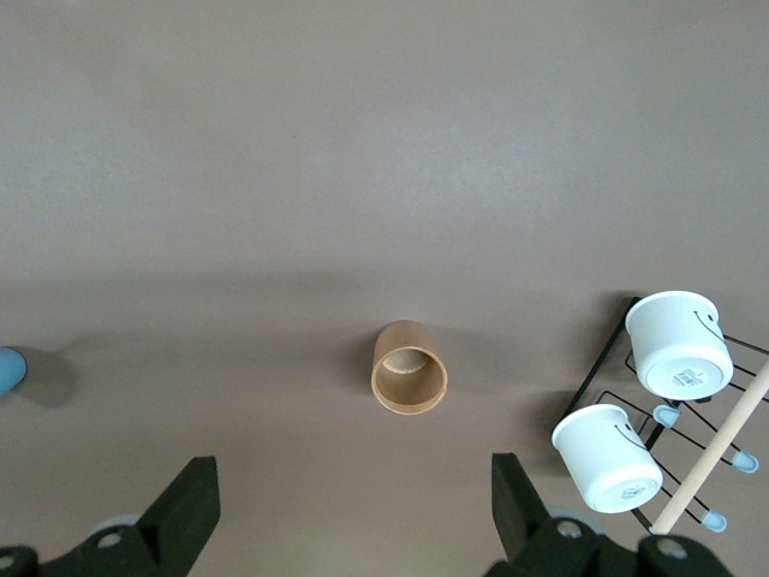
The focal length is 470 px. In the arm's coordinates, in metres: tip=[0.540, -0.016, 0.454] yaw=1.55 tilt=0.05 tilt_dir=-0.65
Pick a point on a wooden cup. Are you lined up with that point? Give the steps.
Wooden cup: at (410, 378)
Where the gripper would land: (384, 282)
Offset right in the image ≈ 0.031 m
Offset up in the image ≈ -0.117 m
Image right, in the arm's axes = (cos(yaw), sin(yaw)) = (cos(1.55), sin(1.55)) = (0.021, 1.000)
Image up, in the arm's axes = (-sin(yaw), cos(yaw)) = (-1.000, 0.021)
Move = offset right * image right + offset up * image up = 0.031 * (0.021, 1.000) + (-0.117) * (-1.000, 0.021) = (0.118, 0.029) m
Goal = tip + move = (0.540, -0.016) + (0.118, 0.029) = (0.658, 0.013) m
Length of the move = sqrt(0.118^2 + 0.029^2) = 0.122 m
Lined up (within 0.02 m)? 0.122 >= 0.02, so no
